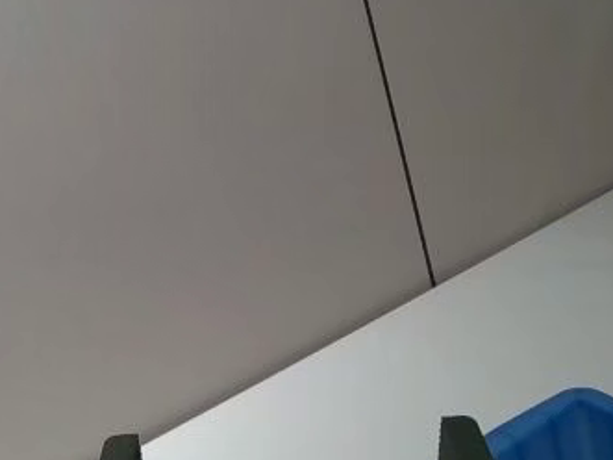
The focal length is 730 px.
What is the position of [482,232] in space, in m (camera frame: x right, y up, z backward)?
(0.162, -0.002, -0.691)

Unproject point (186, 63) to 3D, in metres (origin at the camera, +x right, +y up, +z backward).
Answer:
(-0.087, 0.119, -0.516)

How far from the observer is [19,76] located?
0.46 metres

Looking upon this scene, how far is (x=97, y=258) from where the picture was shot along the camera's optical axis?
50.6 centimetres

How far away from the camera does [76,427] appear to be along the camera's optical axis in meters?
0.52

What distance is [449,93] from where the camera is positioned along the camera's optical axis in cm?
64.2

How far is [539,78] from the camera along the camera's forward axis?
69.0 centimetres

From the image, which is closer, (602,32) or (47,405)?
(47,405)

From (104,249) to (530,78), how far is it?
0.42m

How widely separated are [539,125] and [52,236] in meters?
0.46

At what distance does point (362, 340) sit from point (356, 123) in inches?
6.95

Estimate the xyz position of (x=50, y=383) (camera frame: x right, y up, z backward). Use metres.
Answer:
(-0.179, -0.107, -0.503)

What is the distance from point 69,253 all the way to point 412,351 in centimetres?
26.9

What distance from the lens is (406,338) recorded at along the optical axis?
0.59 m

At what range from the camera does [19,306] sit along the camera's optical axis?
0.48 metres

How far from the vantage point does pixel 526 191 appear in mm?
711

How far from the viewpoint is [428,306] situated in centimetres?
63.2

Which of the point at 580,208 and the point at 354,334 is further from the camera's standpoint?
the point at 580,208

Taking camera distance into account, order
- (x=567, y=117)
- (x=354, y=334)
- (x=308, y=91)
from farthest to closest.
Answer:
(x=567, y=117)
(x=354, y=334)
(x=308, y=91)

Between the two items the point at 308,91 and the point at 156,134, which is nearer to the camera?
the point at 156,134

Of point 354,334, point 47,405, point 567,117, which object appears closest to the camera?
point 47,405

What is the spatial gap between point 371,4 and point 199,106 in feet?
0.56
